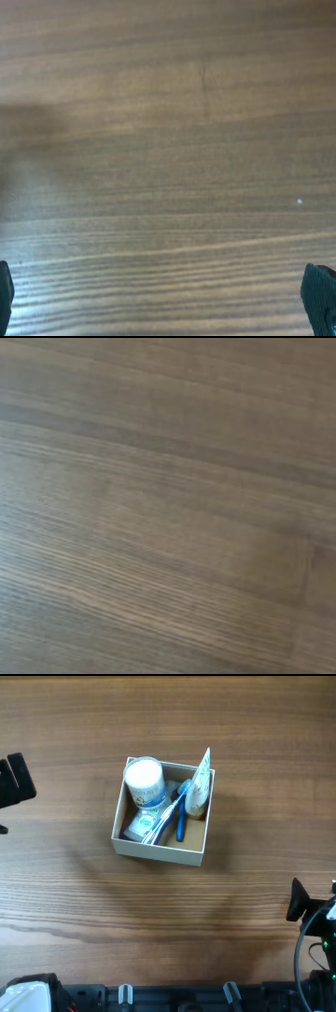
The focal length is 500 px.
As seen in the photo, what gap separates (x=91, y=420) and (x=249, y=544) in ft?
0.521

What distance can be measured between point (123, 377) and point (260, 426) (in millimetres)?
119

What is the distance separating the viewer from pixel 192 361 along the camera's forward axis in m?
0.430

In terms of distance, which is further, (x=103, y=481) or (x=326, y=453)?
(x=326, y=453)

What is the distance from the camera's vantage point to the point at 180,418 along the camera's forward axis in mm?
414

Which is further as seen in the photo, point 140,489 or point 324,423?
point 324,423

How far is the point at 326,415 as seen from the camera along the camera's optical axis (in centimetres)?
43.3

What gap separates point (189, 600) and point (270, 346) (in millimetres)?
230

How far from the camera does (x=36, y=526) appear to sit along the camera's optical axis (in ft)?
1.220

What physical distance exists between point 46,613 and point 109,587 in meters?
0.050

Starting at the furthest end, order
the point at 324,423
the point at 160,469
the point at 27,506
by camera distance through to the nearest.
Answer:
the point at 324,423 → the point at 160,469 → the point at 27,506

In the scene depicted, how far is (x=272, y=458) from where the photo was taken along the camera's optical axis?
0.415 metres

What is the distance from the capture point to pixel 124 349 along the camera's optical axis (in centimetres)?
42.5

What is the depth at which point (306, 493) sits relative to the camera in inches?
16.17

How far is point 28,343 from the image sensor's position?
16.32 inches

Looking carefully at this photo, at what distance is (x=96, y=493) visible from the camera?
38.6cm

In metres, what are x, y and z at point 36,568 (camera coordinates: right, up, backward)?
(-0.099, -0.047, -0.363)

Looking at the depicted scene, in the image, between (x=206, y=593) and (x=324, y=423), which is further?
(x=324, y=423)

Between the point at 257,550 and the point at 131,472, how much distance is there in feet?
0.373

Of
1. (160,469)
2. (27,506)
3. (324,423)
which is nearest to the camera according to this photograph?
(27,506)

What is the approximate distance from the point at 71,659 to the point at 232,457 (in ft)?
0.658

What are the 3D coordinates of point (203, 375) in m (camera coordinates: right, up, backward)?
(0.028, 0.109, -0.428)

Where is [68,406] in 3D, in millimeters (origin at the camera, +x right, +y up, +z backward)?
(-82, 82, -404)
